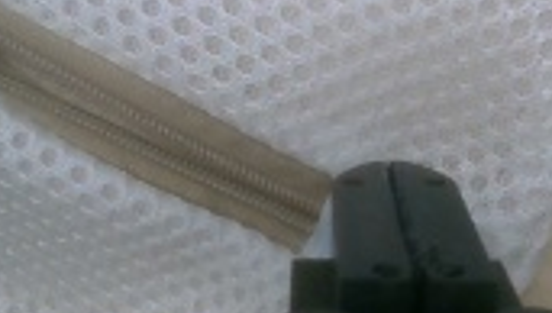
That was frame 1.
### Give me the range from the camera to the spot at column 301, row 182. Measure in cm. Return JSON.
{"value_cm": 10.8}

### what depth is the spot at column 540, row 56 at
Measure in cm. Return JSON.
{"value_cm": 10.6}

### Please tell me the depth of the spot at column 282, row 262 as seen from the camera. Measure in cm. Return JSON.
{"value_cm": 10.2}

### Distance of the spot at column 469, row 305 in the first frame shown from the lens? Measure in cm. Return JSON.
{"value_cm": 6.7}

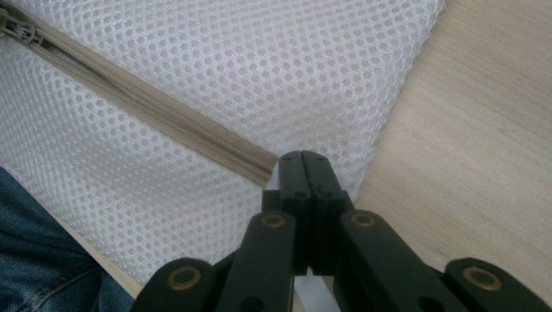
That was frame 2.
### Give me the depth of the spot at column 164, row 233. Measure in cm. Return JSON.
{"value_cm": 11.6}

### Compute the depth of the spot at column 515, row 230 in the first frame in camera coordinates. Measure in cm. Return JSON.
{"value_cm": 10.6}

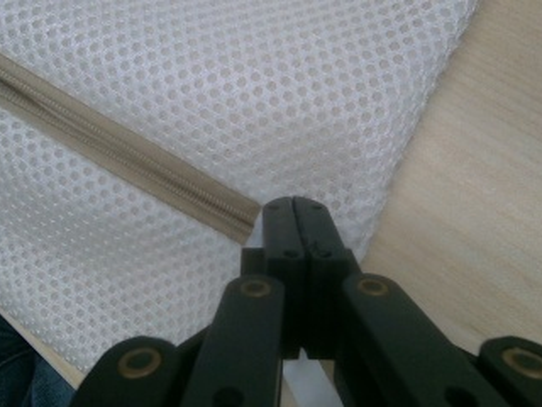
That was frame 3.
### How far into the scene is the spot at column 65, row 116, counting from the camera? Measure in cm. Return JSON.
{"value_cm": 11.3}

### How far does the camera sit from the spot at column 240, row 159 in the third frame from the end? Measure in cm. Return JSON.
{"value_cm": 11.7}

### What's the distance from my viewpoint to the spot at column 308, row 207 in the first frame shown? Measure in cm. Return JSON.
{"value_cm": 10.3}

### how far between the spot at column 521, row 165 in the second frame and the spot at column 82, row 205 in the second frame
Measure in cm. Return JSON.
{"value_cm": 17.9}

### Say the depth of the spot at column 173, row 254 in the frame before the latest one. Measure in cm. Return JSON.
{"value_cm": 10.6}

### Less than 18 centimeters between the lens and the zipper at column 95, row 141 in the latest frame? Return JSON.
{"value": true}

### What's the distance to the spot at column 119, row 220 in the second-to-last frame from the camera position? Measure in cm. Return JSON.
{"value_cm": 12.3}

